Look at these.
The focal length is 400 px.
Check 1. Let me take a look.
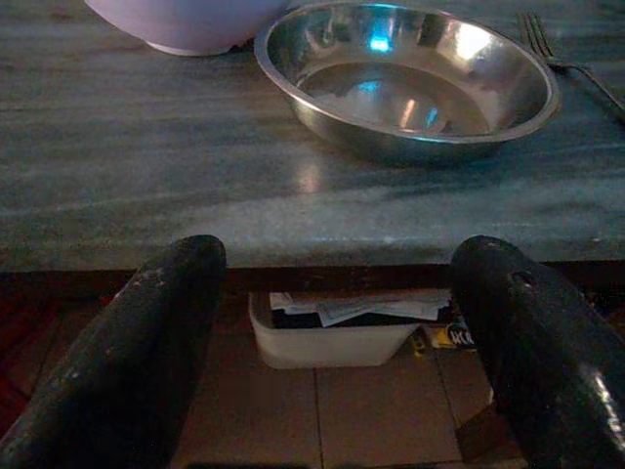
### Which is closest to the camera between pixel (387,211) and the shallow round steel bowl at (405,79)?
Looking at pixel (387,211) and the shallow round steel bowl at (405,79), the camera sits closer to pixel (387,211).

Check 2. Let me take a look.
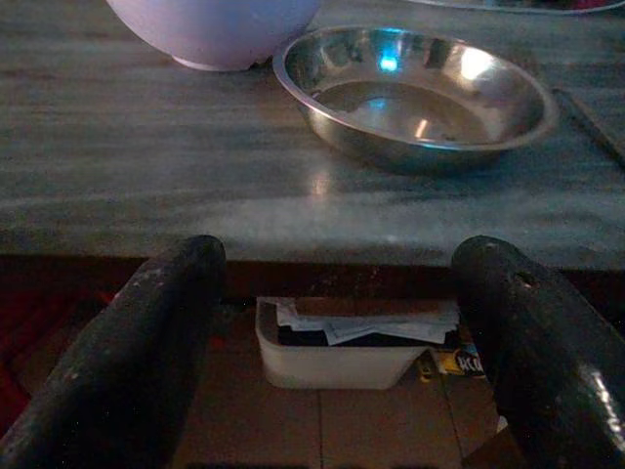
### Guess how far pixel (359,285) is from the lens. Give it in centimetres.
Seen from the camera, pixel (359,285) lies at a depth of 16.0 cm.

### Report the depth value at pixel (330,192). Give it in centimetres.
The distance between the lens and pixel (330,192) is 17.7 cm.

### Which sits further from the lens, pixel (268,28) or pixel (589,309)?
Of pixel (589,309) and pixel (268,28), the camera is farther from pixel (268,28).

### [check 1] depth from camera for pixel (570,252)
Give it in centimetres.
Relative to the camera, pixel (570,252) sits at a depth of 16.7 cm.

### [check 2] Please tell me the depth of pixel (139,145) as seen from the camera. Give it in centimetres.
Pixel (139,145) lies at roughly 18.8 cm from the camera.

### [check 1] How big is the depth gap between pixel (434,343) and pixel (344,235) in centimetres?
Pixel (434,343) is more remote from the camera than pixel (344,235) by 75.4 cm.

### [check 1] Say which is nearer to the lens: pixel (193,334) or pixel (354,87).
Between pixel (193,334) and pixel (354,87), the one more in the foreground is pixel (193,334).

